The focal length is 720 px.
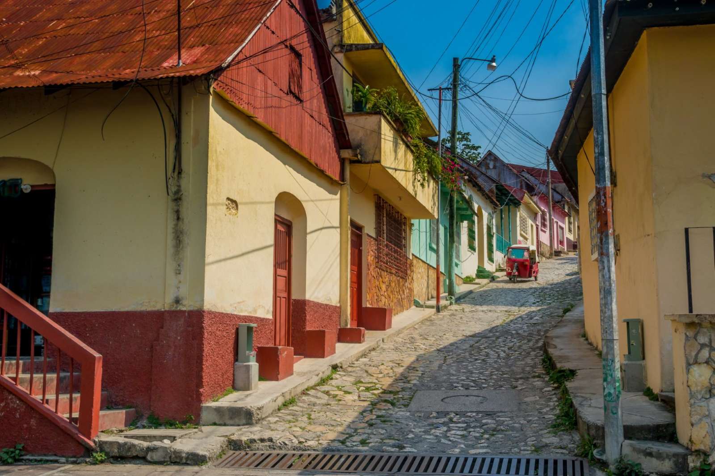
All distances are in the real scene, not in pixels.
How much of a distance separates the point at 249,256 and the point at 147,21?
3.49 meters

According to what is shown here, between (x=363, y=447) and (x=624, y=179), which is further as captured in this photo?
(x=624, y=179)

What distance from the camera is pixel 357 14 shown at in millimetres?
15242

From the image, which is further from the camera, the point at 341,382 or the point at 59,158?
the point at 341,382

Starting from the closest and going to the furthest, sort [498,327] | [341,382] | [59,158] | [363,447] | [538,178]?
[363,447] < [59,158] < [341,382] < [498,327] < [538,178]

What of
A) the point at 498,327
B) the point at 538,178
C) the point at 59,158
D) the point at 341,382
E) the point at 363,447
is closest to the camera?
the point at 363,447

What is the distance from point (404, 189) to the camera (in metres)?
16.2

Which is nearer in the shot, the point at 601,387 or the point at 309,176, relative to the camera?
the point at 601,387

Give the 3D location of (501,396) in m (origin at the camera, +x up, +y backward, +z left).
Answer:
(-2.16, -9.83, -1.96)

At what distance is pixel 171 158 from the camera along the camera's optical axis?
8.74m

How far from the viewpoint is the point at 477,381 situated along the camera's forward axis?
10828mm

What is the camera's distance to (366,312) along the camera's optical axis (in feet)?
51.4

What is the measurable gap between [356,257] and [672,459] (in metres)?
10.3

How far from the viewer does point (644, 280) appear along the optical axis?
326 inches

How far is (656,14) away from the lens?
25.0ft

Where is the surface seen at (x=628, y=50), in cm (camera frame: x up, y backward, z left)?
(218, -840, -316)

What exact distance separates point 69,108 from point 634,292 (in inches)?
294

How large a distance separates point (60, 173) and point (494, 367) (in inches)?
285

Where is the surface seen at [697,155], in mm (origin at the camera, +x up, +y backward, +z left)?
(882, -7754, -3655)

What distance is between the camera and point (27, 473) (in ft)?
22.5

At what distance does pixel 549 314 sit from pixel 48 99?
1342 cm

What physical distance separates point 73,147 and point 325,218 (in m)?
4.91

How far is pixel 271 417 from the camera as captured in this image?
8.71 meters
